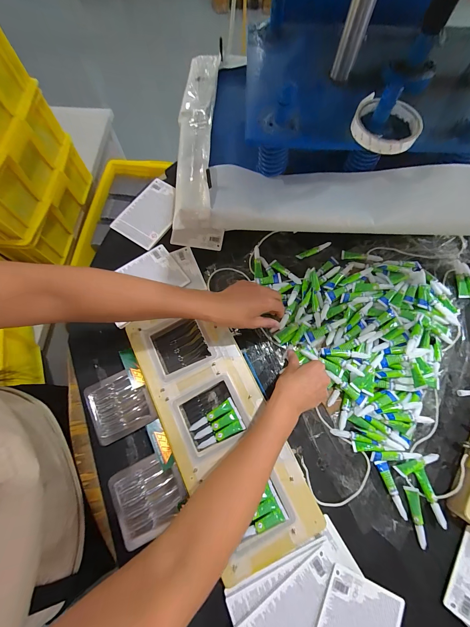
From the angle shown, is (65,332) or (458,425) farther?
(65,332)

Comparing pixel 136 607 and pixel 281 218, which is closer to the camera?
pixel 136 607

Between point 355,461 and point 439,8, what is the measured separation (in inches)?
26.27

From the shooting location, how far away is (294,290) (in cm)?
51.6

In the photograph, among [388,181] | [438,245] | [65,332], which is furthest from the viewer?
[65,332]

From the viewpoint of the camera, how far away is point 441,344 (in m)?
0.492

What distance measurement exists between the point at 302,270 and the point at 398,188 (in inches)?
8.46

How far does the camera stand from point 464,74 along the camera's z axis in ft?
1.297

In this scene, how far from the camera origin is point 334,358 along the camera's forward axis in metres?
0.464

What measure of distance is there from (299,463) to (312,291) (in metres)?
0.299

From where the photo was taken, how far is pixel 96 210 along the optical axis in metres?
0.892

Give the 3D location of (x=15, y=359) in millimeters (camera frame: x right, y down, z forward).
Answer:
(-511, 107, 601)

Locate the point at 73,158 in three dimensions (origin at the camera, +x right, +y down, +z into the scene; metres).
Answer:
(-0.491, -0.473, 0.789)

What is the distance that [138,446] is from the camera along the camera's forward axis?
0.451 m

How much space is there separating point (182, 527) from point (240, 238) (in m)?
0.500

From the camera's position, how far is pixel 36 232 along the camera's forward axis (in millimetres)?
662

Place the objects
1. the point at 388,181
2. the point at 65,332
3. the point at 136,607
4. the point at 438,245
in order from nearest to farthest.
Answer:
1. the point at 136,607
2. the point at 388,181
3. the point at 438,245
4. the point at 65,332

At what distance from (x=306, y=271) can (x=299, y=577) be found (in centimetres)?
50.7

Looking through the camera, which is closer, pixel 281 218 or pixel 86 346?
pixel 281 218

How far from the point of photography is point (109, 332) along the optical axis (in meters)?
0.515

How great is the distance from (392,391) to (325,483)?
0.195 m

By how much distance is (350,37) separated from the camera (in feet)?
1.177

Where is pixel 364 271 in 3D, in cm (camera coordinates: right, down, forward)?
(25.8, -8.3, 51.6)
